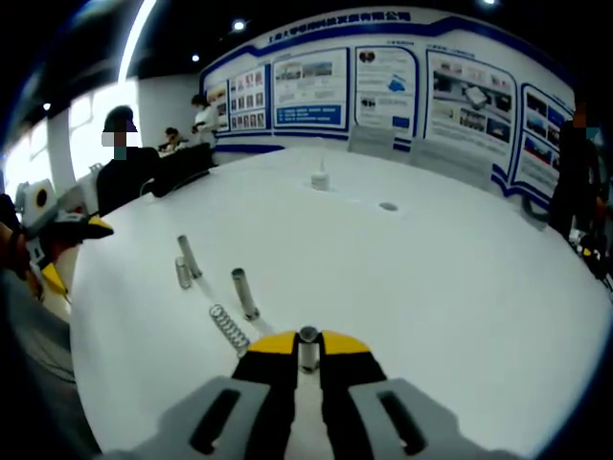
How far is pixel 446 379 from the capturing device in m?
0.112

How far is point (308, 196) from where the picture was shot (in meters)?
0.437

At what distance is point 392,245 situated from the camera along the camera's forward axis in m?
0.285

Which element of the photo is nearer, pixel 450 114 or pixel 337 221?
pixel 337 221

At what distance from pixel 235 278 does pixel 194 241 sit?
191mm

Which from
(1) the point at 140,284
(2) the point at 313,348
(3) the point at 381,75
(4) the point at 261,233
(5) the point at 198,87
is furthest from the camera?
(5) the point at 198,87

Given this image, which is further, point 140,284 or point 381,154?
point 381,154

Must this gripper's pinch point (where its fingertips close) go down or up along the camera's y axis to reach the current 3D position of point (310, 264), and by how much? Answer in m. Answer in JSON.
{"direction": "up", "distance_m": 0.028}

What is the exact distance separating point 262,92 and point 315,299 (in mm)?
3203

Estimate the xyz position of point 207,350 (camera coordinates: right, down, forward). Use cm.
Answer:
(-9.2, 10.2, 14.4)

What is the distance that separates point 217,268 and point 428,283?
0.882 ft

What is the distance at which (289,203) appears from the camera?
15.96 inches

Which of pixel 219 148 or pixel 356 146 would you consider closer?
pixel 356 146

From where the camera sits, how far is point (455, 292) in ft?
0.649

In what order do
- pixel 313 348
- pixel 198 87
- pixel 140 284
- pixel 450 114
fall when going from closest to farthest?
pixel 313 348
pixel 140 284
pixel 450 114
pixel 198 87

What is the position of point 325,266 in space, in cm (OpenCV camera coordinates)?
(1.9, 3.7, 24.6)

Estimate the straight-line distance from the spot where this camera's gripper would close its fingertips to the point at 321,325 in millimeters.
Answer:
55

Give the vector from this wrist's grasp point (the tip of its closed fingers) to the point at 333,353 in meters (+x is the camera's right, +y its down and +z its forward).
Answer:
(0.007, -0.009, -0.046)

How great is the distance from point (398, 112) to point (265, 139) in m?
2.022

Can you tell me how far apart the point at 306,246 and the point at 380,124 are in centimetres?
203.9

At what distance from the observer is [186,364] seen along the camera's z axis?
0.418ft

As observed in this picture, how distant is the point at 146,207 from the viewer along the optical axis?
1.390 ft

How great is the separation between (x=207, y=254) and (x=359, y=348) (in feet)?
0.819

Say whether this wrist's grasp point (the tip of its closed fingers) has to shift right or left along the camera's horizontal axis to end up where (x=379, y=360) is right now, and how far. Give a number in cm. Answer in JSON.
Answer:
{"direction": "right", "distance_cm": 5.6}

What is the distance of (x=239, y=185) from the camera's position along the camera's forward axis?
1.691 feet

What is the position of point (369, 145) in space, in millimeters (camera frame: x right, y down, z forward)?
(573, -882, 1734)

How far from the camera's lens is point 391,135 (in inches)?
62.66
